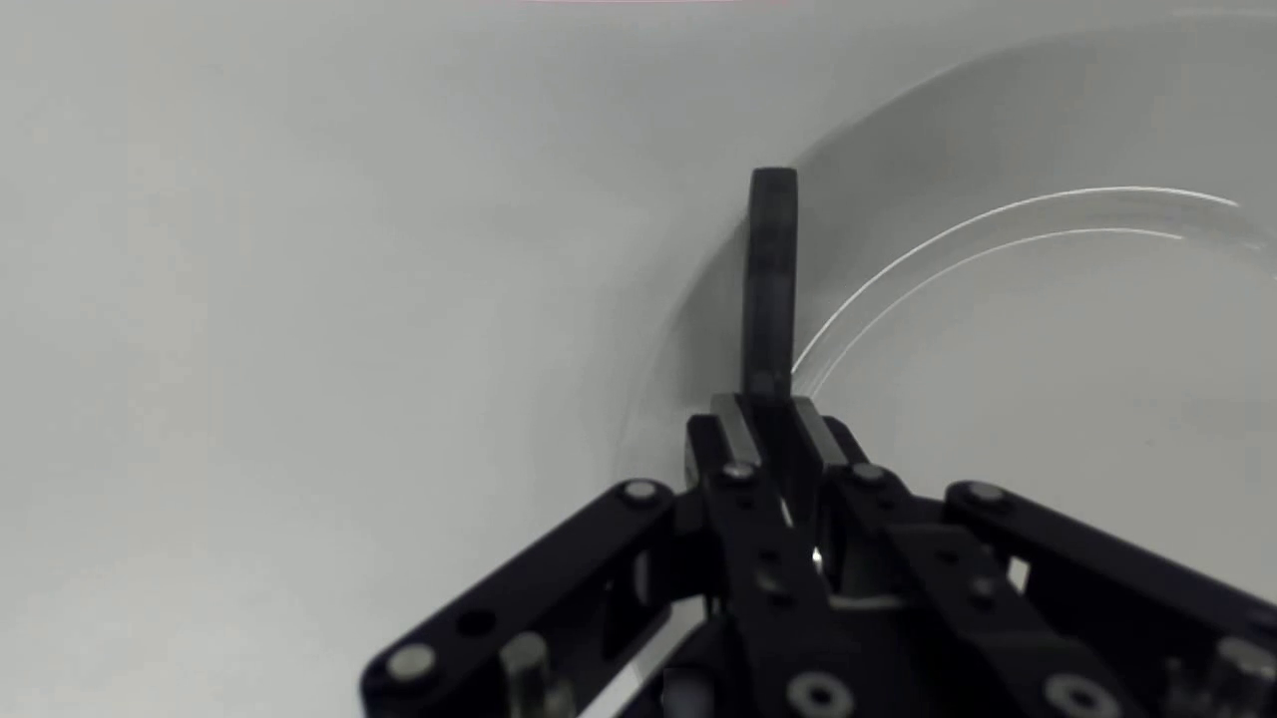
Tell me the distance from the viewpoint to the dark handle.
Approx. 16.2 cm
Length of the dark handle (longest side)?
Approx. 5.6 cm
the dark handle, width
Approx. 1.2 cm
